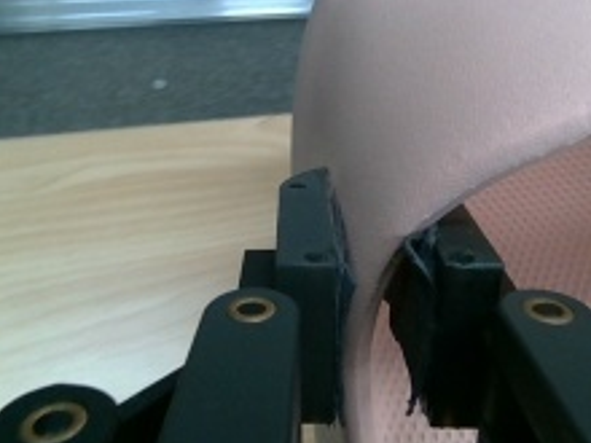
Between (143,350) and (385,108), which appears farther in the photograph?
(143,350)

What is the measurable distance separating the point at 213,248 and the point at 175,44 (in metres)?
0.945

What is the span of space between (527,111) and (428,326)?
33mm

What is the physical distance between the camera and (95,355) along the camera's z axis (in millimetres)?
321

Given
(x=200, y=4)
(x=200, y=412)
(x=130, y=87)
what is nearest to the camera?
(x=200, y=412)

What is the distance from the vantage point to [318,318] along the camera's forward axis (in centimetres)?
8.1

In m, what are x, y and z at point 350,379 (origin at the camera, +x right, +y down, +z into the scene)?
(0.009, 0.024, 0.090)

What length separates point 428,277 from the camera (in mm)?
82

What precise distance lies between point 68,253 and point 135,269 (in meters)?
0.040

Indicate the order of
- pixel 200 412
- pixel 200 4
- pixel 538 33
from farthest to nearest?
pixel 200 4 → pixel 538 33 → pixel 200 412

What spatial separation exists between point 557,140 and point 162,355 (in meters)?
0.286

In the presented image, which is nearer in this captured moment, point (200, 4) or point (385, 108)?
point (385, 108)

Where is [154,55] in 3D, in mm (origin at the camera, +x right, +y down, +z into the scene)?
(-285, -337, 1179)

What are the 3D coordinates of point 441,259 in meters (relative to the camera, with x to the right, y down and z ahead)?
(0.020, 0.005, 0.080)

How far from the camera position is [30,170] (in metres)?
0.356

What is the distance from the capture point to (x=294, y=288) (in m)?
0.080

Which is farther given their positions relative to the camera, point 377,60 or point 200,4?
point 200,4

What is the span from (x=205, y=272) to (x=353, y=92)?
0.259 meters

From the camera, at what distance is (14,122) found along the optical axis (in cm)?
107.8

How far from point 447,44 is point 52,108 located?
113.3cm

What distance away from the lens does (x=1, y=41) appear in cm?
113.8

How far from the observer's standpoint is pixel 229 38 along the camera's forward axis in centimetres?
122.4

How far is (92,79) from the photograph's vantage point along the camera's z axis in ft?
3.728
